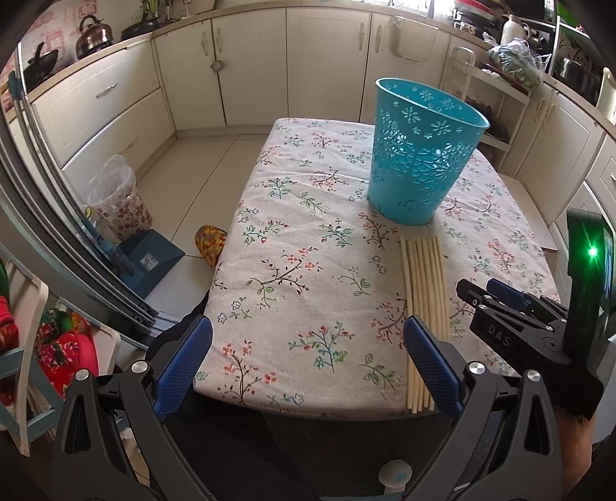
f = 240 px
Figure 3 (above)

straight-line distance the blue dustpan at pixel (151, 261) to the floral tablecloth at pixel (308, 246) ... 73.8 cm
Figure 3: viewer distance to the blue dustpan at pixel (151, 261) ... 72.9 cm
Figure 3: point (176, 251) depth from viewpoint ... 75.8 cm
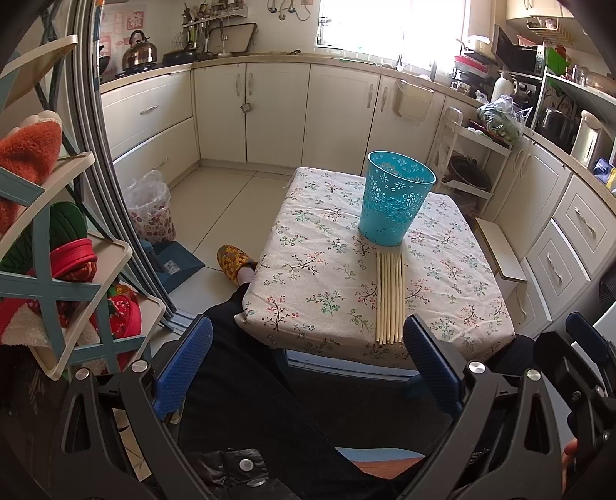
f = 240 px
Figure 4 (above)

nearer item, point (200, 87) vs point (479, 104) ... point (479, 104)
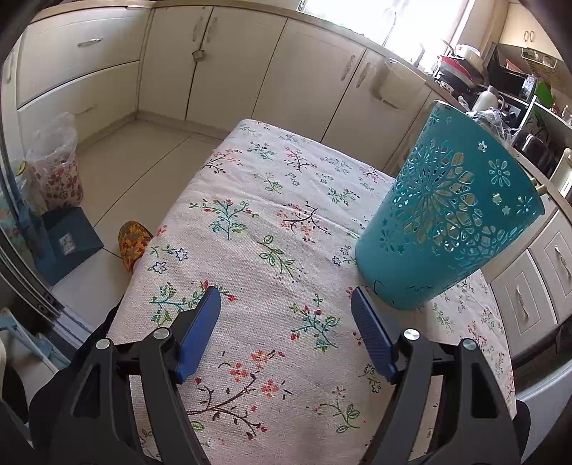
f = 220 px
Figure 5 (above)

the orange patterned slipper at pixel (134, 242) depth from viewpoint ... 47.0 cm
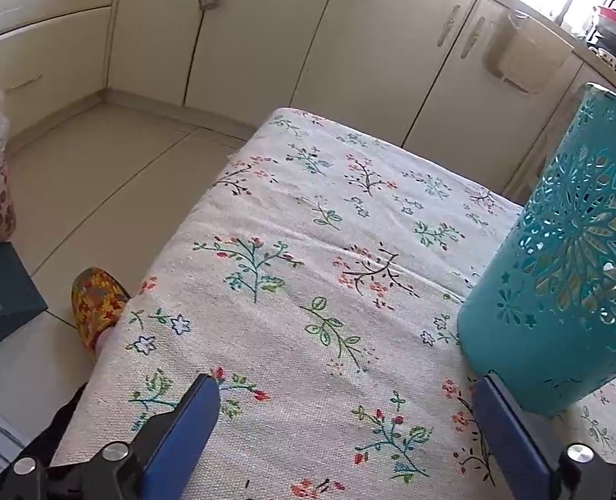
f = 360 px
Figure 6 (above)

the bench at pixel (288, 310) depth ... 17.0 cm
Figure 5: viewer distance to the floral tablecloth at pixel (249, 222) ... 18.3 cm
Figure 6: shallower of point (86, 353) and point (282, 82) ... point (86, 353)
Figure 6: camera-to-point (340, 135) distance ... 34.4 cm
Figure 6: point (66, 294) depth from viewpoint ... 58.7 cm
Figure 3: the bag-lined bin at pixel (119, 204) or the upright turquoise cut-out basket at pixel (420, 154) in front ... the upright turquoise cut-out basket
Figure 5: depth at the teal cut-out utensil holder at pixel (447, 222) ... 11.5 cm
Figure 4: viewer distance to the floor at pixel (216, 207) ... 121.3 cm
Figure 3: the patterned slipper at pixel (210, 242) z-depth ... 68.4 cm
